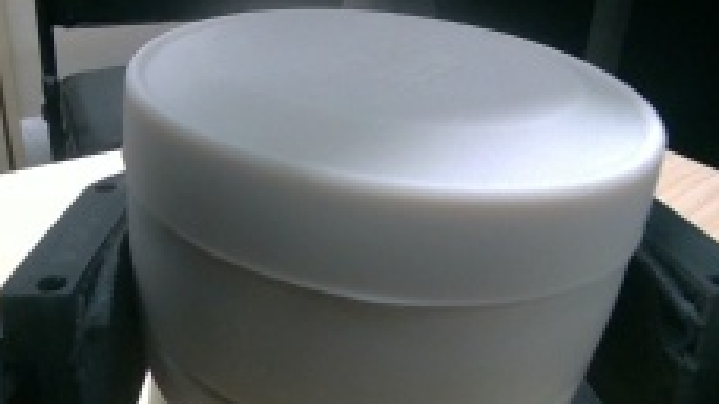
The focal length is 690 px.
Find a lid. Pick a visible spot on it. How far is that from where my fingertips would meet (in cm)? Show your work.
Where the fingertips would meet: pixel (351, 219), depth ≈ 11.4 cm
Lid: pixel (395, 203), depth ≈ 5.7 cm
Ahead = object depth - fingertip depth = 5.7 - 11.4 = -5.7 cm
Right of the fingertips ≈ -0.1 cm
Down from the fingertips ≈ -0.5 cm
Straight-line distance = √(ahead² + right² + down²) = √((-5.7)² + (-0.1)² + (-0.5)²) = 5.7 cm
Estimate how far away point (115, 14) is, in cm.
102.9
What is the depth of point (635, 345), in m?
0.083
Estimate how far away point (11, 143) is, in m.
1.581
